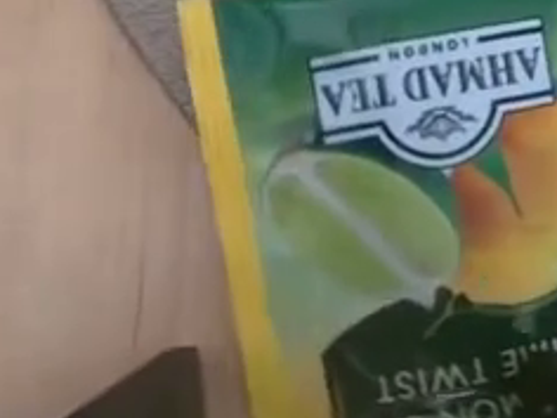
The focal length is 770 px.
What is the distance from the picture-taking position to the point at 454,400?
10.0 centimetres

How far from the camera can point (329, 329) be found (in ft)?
0.328

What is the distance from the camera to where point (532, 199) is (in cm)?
10.1

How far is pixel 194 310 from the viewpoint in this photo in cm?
10.6

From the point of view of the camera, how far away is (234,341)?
106mm

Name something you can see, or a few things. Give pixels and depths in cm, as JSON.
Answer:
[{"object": "yellow-green sachet", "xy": [435, 213], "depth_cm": 10.0}]

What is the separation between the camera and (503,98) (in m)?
0.101

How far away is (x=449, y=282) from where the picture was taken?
100mm

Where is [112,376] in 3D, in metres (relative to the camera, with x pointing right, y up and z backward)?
(-0.023, -0.023, -0.104)

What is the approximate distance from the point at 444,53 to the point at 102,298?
0.186 feet

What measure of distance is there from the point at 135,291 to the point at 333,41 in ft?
0.141

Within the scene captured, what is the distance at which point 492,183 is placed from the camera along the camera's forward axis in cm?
10.0

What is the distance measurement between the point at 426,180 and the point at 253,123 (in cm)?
2.4

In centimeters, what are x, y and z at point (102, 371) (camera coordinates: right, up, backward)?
(-2.4, -2.2, -10.4)

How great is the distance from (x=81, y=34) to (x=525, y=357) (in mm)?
76
